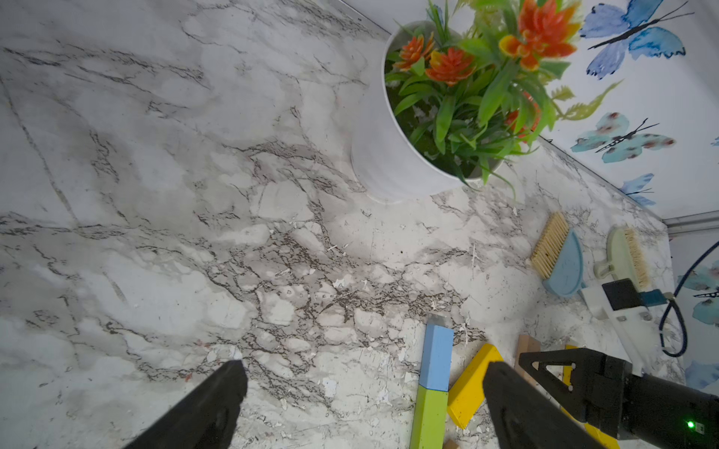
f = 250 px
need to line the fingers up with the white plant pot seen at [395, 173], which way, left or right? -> right
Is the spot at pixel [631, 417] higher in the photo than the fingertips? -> no
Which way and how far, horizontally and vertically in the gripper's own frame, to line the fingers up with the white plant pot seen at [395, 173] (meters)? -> right 0.027m and up 0.031m
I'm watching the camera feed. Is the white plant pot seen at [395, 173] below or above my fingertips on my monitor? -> above
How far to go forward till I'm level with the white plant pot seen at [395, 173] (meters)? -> 0.146m
